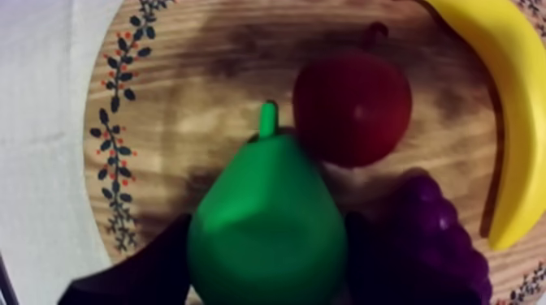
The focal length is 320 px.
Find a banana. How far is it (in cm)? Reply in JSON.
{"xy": [511, 122], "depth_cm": 12.3}
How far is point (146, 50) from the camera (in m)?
0.139
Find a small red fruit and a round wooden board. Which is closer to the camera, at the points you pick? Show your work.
Small red fruit: at (350, 106), depth: about 10.5 cm
Round wooden board: at (162, 106), depth: about 14.3 cm
Depths: 10.5 < 14.3
Closer: small red fruit
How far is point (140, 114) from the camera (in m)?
0.143
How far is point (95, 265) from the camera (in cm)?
16.2
